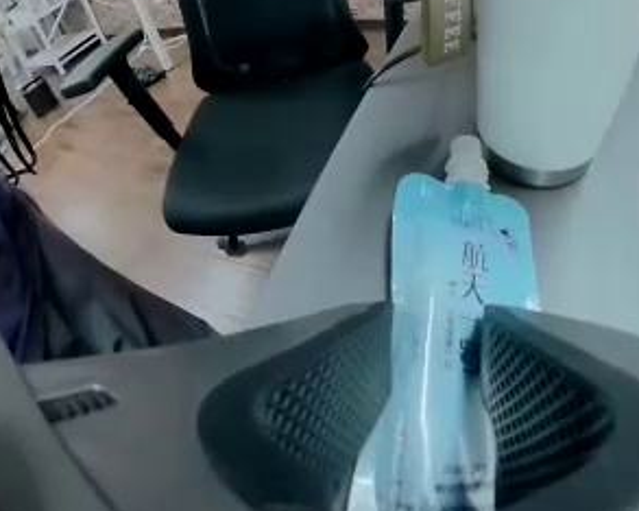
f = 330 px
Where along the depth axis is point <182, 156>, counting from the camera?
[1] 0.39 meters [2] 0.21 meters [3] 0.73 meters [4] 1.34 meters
[3]
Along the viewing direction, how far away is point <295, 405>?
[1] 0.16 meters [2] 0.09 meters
[2]
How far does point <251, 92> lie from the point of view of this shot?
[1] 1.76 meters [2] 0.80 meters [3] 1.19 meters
[2]
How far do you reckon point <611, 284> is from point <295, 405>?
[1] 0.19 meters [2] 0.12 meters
[2]
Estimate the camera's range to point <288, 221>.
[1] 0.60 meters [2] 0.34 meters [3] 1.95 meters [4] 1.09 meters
[1]
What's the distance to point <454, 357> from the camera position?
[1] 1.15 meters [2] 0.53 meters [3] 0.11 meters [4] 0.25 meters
[3]
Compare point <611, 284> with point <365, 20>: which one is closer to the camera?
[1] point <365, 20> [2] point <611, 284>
[2]
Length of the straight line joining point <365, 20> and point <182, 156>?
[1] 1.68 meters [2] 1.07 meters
[1]
